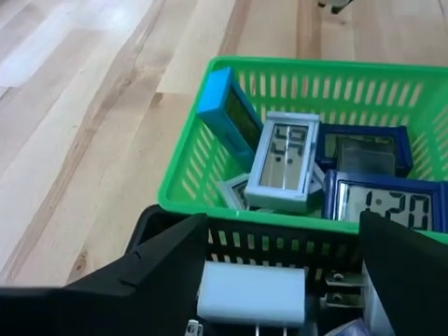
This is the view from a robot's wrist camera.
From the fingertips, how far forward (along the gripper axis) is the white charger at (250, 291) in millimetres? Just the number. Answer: 8
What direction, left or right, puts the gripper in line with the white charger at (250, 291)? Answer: left
